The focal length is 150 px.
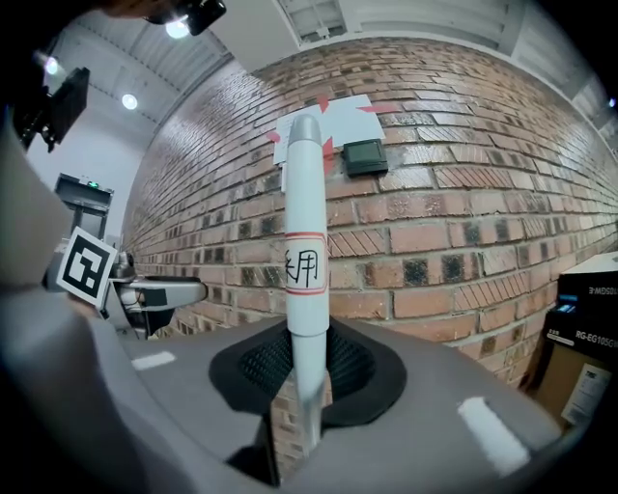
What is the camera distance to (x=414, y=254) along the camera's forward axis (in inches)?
9.22

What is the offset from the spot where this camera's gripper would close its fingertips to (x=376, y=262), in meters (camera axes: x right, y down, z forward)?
(0.127, -0.021, 0.150)

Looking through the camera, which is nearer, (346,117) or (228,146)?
(346,117)

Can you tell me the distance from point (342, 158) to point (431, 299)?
0.344 metres

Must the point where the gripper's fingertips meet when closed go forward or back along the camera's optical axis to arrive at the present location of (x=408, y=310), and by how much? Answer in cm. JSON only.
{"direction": "forward", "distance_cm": 11.8}

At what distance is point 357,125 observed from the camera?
0.299 meters

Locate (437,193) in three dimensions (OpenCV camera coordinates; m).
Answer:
(0.250, -0.104, 0.227)

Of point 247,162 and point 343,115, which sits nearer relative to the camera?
point 343,115

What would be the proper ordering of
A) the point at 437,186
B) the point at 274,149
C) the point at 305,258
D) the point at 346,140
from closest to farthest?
the point at 305,258 < the point at 437,186 < the point at 346,140 < the point at 274,149

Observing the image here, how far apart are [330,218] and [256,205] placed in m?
0.206

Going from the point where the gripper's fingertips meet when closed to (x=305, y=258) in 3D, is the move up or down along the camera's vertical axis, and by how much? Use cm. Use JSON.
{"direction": "up", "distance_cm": 4.6}

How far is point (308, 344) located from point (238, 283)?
0.339m

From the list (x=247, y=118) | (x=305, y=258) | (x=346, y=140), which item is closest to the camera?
(x=305, y=258)

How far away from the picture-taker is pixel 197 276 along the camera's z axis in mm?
430

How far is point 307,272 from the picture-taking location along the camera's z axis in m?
0.080

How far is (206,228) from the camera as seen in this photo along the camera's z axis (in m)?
0.442

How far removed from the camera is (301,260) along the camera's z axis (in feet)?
0.261

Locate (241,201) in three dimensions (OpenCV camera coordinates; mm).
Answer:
(-202, -130, 393)

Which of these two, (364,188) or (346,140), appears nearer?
(364,188)

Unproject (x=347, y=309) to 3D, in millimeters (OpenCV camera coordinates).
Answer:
(68, 122, 262)

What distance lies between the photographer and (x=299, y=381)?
8.4 centimetres

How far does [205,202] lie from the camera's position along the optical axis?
465 mm

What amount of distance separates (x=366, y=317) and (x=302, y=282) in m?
0.231

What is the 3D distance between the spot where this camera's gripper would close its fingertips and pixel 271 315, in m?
0.250

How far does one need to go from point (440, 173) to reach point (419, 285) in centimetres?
23.5

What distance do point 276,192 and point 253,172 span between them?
127mm

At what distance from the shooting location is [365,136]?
0.289 m
